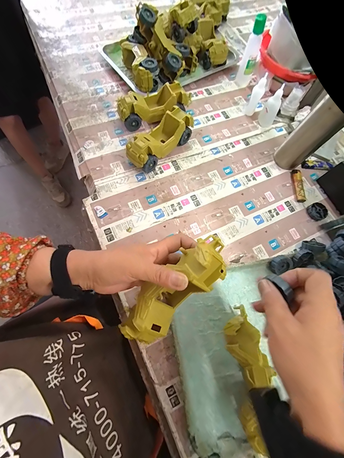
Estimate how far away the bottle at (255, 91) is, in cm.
49.1
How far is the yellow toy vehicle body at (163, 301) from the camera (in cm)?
26.8
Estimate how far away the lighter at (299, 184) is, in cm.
45.5
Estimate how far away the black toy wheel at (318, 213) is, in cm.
43.6
